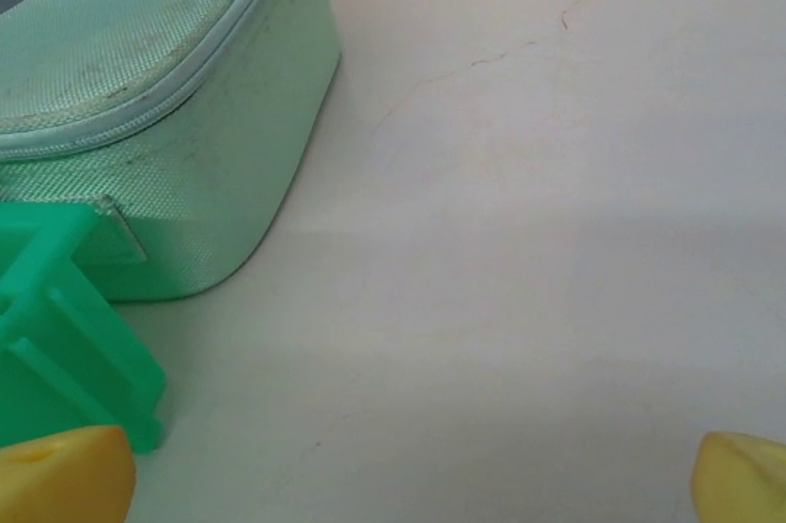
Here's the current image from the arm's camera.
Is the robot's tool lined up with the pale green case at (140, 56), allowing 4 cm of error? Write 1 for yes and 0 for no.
0

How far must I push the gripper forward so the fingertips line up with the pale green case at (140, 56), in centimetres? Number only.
12.4

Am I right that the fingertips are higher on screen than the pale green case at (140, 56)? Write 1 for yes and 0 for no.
0

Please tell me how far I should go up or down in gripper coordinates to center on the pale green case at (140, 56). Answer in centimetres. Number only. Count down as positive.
-4.7

